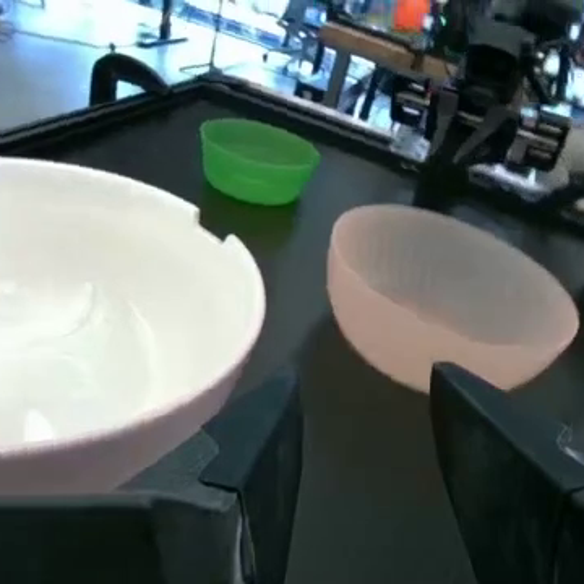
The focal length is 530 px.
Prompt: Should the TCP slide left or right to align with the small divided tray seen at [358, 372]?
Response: I can't tell, because I don't see any small divided tray.

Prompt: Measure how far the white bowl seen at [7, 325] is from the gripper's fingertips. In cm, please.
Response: Right now, the white bowl seen at [7, 325] is 22.1 cm from the gripper tips.

